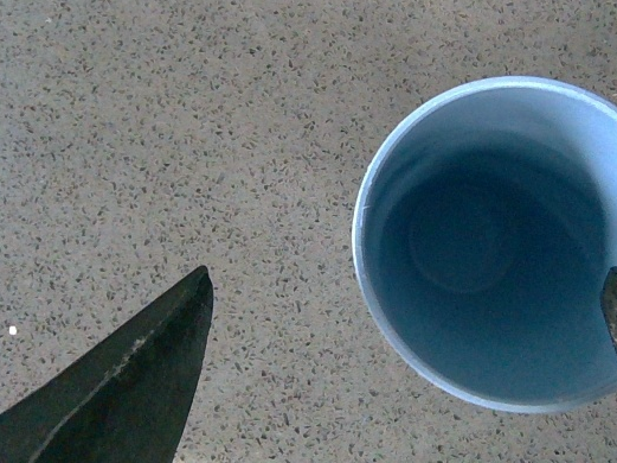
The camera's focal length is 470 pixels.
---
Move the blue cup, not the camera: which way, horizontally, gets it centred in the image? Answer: Left
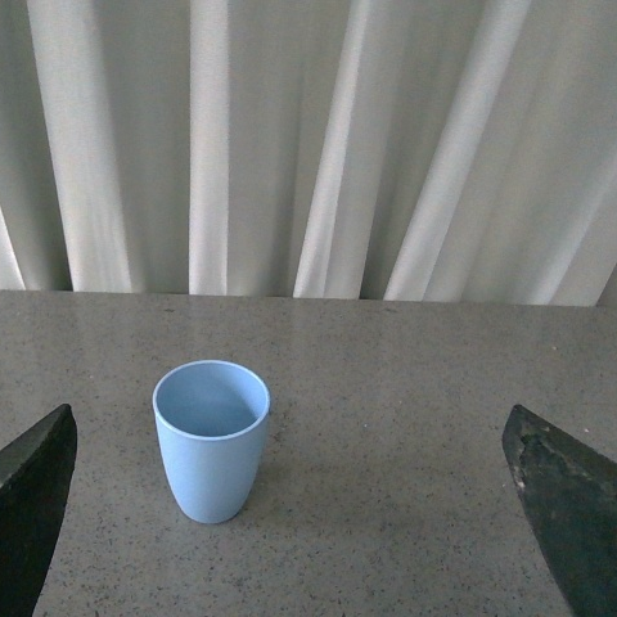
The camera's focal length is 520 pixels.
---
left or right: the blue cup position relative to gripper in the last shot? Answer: Left
